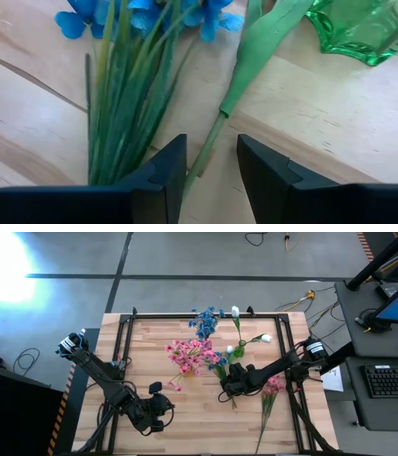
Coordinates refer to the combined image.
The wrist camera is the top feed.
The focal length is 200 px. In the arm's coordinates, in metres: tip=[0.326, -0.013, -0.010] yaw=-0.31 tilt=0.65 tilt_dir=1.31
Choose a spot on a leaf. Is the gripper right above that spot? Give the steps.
Leaf: at (248, 68)
Spot straight below the gripper: (217, 146)
Gap right in the picture ≈ 0.018 m
Gap up in the picture ≈ 0.040 m
Picture right, in the arm's axes = (cos(yaw), sin(yaw)) = (cos(-0.31), sin(-0.31)) = (0.952, -0.305)
Picture up, in the arm's axes = (-sin(yaw), cos(yaw)) = (0.305, 0.952)
Move = gap right × picture right + gap up × picture up = 0.018 × (0.952, -0.305) + 0.040 × (0.305, 0.952) = (0.029, 0.033) m
Target = tip + move = (0.326, -0.013) + (0.029, 0.033) = (0.355, 0.020) m
Length of the move = √(0.029² + 0.033²) = 0.044 m
Lined up (within 0.02 m)? 0.044 ≥ 0.02, so no
